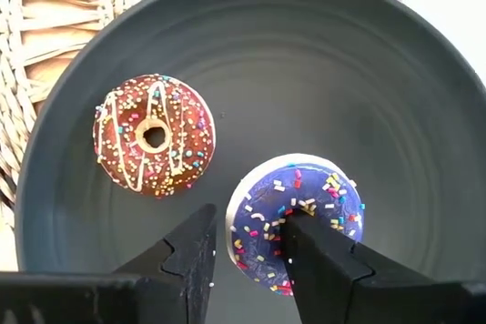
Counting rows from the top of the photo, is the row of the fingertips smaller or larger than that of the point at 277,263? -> Smaller.
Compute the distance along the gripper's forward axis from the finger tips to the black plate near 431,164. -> 3.1 centimeters.
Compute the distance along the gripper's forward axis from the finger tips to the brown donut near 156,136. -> 2.1 centimeters.
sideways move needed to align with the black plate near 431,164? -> 9.0 centimeters to the right.
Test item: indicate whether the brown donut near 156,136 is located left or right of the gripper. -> Left.
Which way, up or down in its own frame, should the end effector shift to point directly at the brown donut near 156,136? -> Up.
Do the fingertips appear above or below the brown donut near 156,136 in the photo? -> Below.
